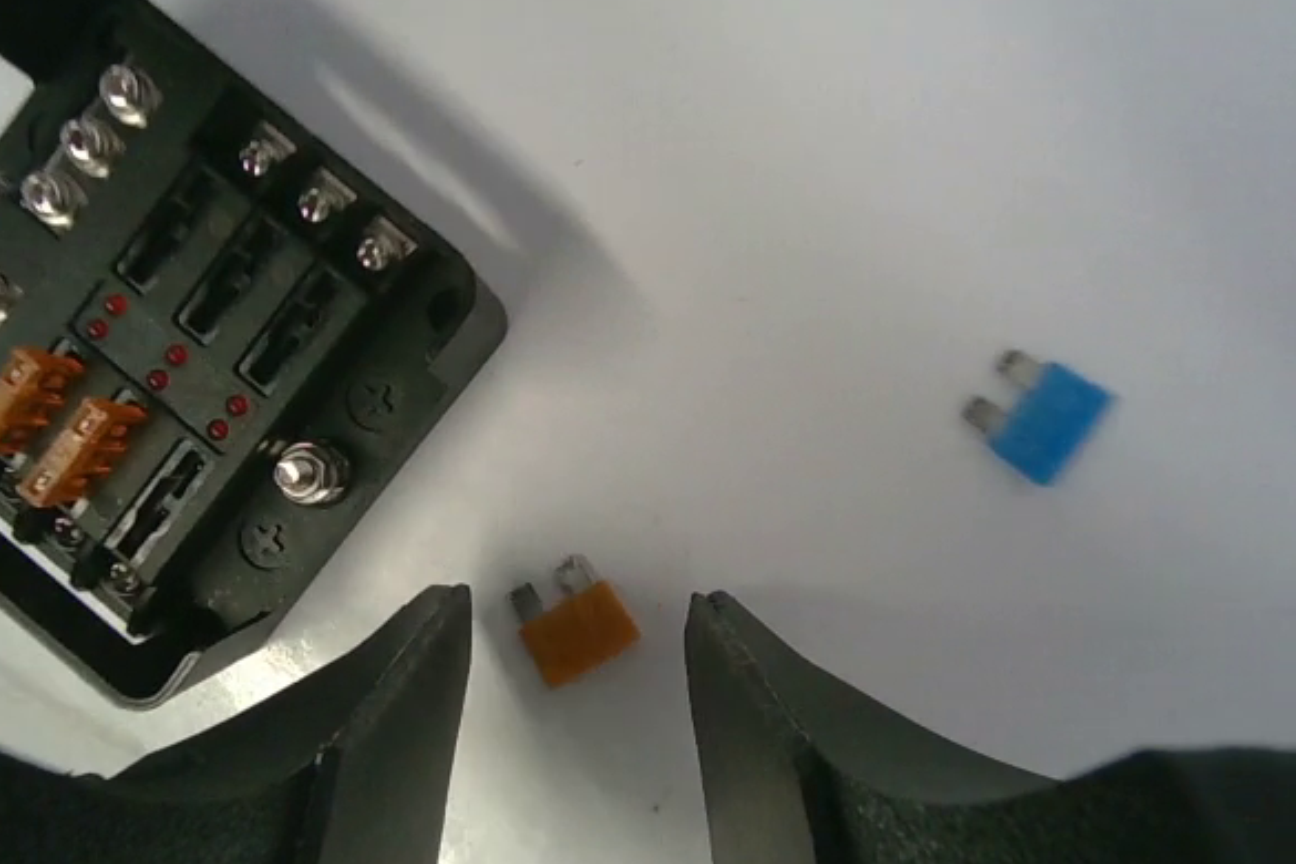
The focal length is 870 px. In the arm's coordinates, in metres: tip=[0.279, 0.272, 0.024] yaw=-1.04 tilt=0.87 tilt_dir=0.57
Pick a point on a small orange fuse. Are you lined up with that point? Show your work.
Small orange fuse: pixel (574, 639)
Where the gripper would land if lowered straight down: (564, 601)
Gap right in the picture: about 0.002 m
Gap up in the picture: about -0.007 m
Picture right, in the arm's axes = (cos(yaw), sin(yaw)) = (cos(-1.04), sin(-1.04)) = (0.506, -0.862)
Picture up, in the arm's axes = (-sin(yaw), cos(yaw)) = (0.862, 0.506)
Move = gap right * picture right + gap up * picture up = 0.002 * (0.506, -0.862) + (-0.007) * (0.862, 0.506) = (-0.005, -0.005) m
Goal = tip + move = (0.279, 0.272) + (-0.005, -0.005) = (0.274, 0.267) m
Length of the move = sqrt((-0.005)^2 + (-0.005)^2) = 0.007 m
Lined up (within 0.02 m)? 0.007 < 0.02, so yes
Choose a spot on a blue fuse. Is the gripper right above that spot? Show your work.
Blue fuse: pixel (1057, 413)
Where the gripper would land if lowered straight down: (564, 601)
Gap right in the picture: about 0.084 m
Gap up in the picture: about 0.033 m
Picture right, in the arm's axes = (cos(yaw), sin(yaw)) = (cos(-1.04), sin(-1.04)) = (0.506, -0.862)
Picture up, in the arm's axes = (-sin(yaw), cos(yaw)) = (0.862, 0.506)
Move = gap right * picture right + gap up * picture up = 0.084 * (0.506, -0.862) + 0.033 * (0.862, 0.506) = (0.071, -0.056) m
Goal = tip + move = (0.279, 0.272) + (0.071, -0.056) = (0.350, 0.216) m
Length of the move = sqrt(0.071^2 + (-0.056)^2) = 0.090 m
Lined up (within 0.02 m)? 0.090 >= 0.02, so no
